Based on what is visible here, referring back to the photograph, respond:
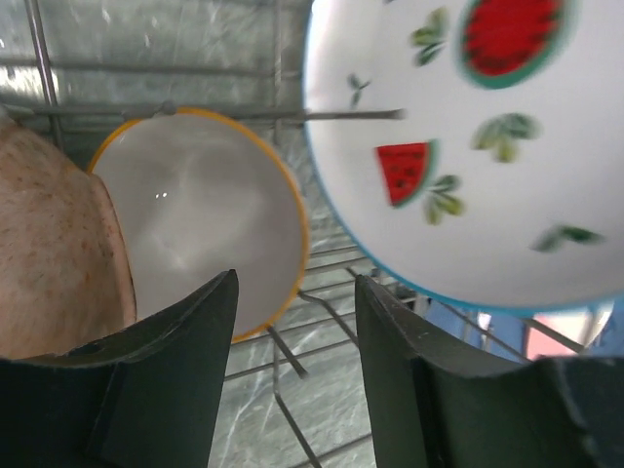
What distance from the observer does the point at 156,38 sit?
0.210 m

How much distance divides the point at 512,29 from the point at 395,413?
0.139m

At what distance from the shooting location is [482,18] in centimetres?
14.6

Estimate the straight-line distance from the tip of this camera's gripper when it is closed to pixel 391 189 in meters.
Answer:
0.074

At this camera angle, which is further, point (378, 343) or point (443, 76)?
point (443, 76)

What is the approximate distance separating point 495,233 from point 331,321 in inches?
8.25

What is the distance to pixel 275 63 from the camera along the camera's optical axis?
0.244 meters

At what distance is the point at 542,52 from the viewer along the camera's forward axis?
0.131m

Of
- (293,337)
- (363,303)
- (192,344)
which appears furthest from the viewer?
(293,337)

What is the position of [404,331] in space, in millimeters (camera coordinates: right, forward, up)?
(22, 88, -22)

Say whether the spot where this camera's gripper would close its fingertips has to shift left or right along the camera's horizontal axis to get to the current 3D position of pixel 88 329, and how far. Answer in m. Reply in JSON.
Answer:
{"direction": "left", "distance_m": 0.063}

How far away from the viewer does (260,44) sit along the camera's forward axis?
236 mm

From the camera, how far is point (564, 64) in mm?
127

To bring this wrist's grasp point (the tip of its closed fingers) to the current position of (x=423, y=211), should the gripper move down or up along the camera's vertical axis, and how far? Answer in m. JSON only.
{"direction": "up", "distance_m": 0.030}

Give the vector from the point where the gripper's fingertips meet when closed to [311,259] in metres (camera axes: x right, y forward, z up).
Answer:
(0.007, 0.159, -0.001)

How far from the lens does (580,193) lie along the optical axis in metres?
0.126

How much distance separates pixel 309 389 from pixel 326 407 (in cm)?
3.5

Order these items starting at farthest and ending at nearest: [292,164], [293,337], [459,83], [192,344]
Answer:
[293,337] → [292,164] → [459,83] → [192,344]

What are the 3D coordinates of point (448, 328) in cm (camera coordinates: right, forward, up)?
(15.2, 41.7, -10.0)

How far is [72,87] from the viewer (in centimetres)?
20.0

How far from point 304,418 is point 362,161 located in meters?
0.271

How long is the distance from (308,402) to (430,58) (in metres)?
0.310

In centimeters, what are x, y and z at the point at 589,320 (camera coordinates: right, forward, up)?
(41.7, 56.5, -12.5)

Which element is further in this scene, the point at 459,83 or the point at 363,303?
the point at 459,83

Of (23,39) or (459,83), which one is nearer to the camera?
(459,83)

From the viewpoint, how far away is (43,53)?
19.0cm

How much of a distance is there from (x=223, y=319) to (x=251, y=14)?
190 mm
